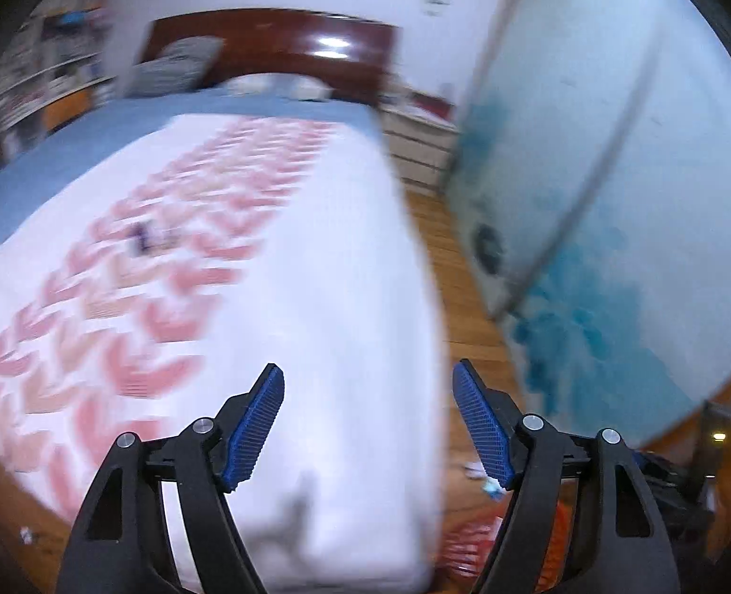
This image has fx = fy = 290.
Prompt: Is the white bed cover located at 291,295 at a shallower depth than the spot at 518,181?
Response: Yes.

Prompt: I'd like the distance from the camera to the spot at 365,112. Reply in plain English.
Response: Looking through the camera, the spot at 365,112 is about 1.338 meters away.

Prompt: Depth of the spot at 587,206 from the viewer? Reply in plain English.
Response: The depth of the spot at 587,206 is 0.730 meters.

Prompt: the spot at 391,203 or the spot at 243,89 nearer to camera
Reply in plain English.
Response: Of the spot at 243,89 and the spot at 391,203, the one nearer the lens is the spot at 391,203.

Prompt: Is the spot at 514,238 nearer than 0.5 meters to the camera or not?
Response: No.

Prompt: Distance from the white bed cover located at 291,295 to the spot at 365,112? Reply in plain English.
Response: Between the spot at 365,112 and the white bed cover located at 291,295, the distance is 1.422 meters.

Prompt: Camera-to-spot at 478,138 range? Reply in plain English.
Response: The range from the camera to the spot at 478,138 is 1.485 meters.

